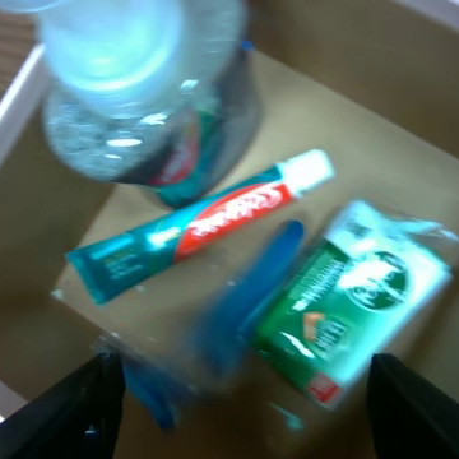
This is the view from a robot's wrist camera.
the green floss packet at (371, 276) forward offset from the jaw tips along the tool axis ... 3 inches
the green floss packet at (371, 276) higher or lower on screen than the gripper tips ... Higher
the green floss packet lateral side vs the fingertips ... Right
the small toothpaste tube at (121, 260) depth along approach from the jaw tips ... 5 inches
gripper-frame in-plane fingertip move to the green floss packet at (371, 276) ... Right: 2 inches; down: 1 inch
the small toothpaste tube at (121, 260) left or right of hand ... Left
